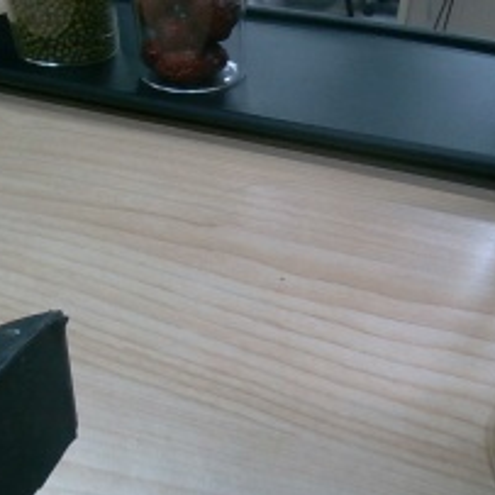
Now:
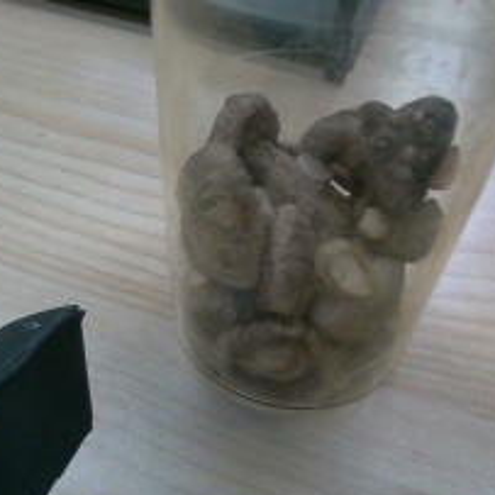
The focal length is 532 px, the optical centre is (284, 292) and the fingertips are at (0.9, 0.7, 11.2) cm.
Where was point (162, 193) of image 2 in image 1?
[426, 341]
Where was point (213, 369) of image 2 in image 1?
out of view
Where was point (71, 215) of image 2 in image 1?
[347, 370]
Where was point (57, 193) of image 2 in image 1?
[323, 345]
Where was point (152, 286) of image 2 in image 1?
[460, 451]
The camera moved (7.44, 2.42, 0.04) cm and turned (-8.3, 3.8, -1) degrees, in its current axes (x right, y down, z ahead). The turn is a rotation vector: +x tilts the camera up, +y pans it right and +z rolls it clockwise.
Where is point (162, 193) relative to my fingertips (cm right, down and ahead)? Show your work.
Match in image 1: (426, 341)
Lens distortion: small
With the camera's turn undone = (426, 341) rotated by (8.3, -3.8, 1) degrees = (388, 266)
Parallax in x = 388 - 162 = 226 px
Pixels from centre = 388 - 284 = 104 px
Depth = (focal length · move right - pixels from centre · move ahead) / parallax = (532 · 7.44 - 104 · 0.04) / 226 = (3958.08 - 4.16) / 226 = 3953.92 / 226 = 17.5 cm
Right of the camera = (x - centre x) · depth / focal length = (162 - 284) · 17.5 / 532 = -4.0 cm
Down from the camera = (y - centre y) · depth / focal length = (193 - 292) · 17.5 / 532 = -3.3 cm
From the fingertips = (right, down, depth) - fingertips = (-4.0, -3.3, 17.5) - (0.9, 0.7, 11.2) = (-4.9, -4.0, 6.3) cm
Between the fingers? no
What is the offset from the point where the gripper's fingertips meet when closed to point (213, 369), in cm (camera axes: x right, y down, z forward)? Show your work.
Match in image 1: out of view, so can't triangulate
Depth by eye ≈ 12.7 cm
Right of the camera = (x - centre x) · depth / focal length = (213 - 284) · 12.7 / 532 = -1.7 cm
Down from the camera = (y - centre y) · depth / focal length = (369 - 292) · 12.7 / 532 = 1.8 cm
From the fingertips = (right, down, depth) - fingertips = (-1.7, 1.8, 12.7) - (0.9, 0.7, 11.2) = (-2.6, 1.1, 1.5) cm
Between the fingers? maybe
